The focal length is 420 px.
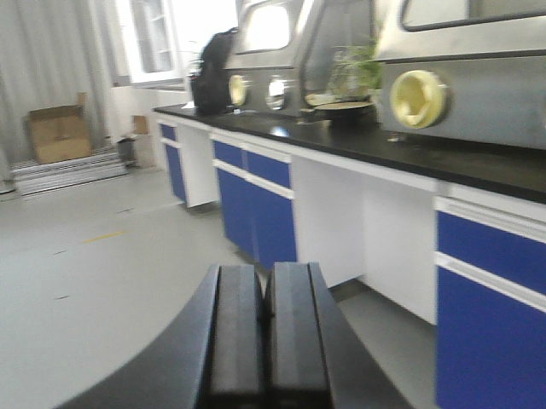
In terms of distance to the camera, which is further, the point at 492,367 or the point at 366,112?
the point at 366,112

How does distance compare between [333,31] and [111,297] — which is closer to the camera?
[333,31]

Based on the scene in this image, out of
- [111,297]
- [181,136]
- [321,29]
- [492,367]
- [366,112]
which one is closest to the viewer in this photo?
[492,367]

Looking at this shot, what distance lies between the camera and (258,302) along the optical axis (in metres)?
0.10

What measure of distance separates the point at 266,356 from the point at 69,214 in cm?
357.2

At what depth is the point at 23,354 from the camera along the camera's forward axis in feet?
5.45

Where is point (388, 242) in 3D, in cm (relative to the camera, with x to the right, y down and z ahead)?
(49.6, 22.6, 167.5)

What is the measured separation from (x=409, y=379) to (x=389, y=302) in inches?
16.76

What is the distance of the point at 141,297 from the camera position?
6.525 feet

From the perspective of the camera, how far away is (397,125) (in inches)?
47.62

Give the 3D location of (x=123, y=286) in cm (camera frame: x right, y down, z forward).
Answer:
(-69.9, 50.6, 210.6)

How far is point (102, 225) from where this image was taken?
3.00 meters

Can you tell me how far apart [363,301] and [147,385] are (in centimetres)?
183.6

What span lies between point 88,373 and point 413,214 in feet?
4.27

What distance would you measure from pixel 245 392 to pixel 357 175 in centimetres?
167.2

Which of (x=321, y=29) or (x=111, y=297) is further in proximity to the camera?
(x=111, y=297)

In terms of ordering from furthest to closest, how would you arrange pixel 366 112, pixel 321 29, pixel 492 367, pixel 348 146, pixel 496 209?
pixel 321 29 → pixel 366 112 → pixel 348 146 → pixel 492 367 → pixel 496 209

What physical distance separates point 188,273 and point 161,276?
134 mm

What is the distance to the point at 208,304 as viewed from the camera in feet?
0.33

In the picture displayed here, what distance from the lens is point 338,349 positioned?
0.08 m

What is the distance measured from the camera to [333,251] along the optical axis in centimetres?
174.2

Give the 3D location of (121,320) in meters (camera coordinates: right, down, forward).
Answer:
(-0.614, 0.586, 1.829)

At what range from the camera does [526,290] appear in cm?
84.3
